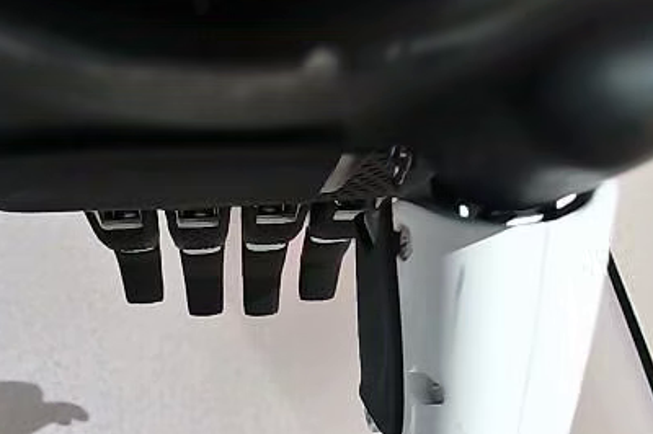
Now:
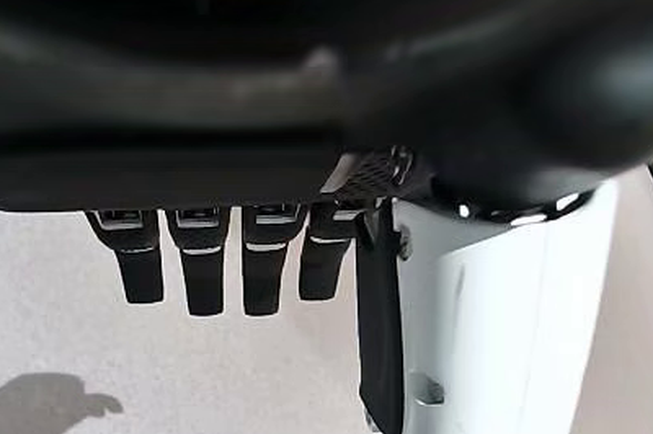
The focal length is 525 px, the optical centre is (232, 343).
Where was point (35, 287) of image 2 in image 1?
out of view
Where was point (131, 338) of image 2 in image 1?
[80, 340]
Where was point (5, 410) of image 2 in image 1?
out of view
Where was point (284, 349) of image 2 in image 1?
[234, 363]
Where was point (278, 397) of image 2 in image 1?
[224, 409]
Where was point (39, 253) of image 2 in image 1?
out of view
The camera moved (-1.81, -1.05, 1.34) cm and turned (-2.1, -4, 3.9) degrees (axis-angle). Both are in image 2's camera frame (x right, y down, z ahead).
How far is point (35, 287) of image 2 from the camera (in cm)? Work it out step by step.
Same point in image 1: out of view, so can't triangulate
Depth ~ 62.1 cm
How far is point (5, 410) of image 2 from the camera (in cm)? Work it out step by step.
Same point in image 1: out of view, so can't triangulate
Depth ~ 55.6 cm
